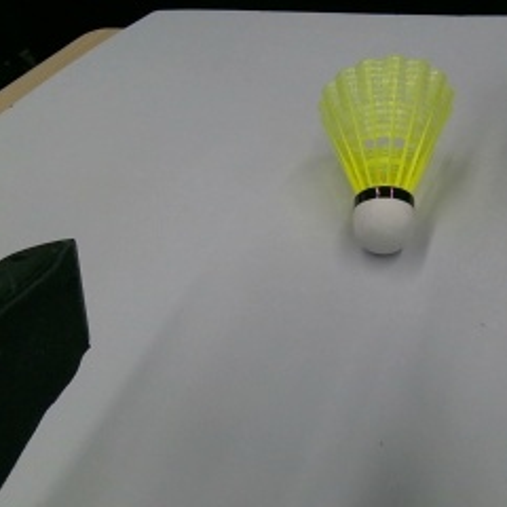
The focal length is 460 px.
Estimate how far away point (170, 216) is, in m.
0.244
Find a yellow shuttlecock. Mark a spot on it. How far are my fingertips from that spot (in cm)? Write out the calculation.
Where the fingertips would meet: pixel (317, 261), depth ≈ 11.2 cm
Yellow shuttlecock: pixel (387, 98), depth ≈ 20.1 cm
Ahead = object depth − fingertip depth = 20.1 − 11.2 = 8.9 cm
Right of the fingertips ≈ 3.9 cm
Down from the fingertips ≈ -7.0 cm
Straight-line distance = √(ahead² + right² + down²) = √(8.9² + 3.9² + (-7.0)²) = 12.0 cm
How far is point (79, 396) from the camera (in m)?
0.180
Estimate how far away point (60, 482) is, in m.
0.158
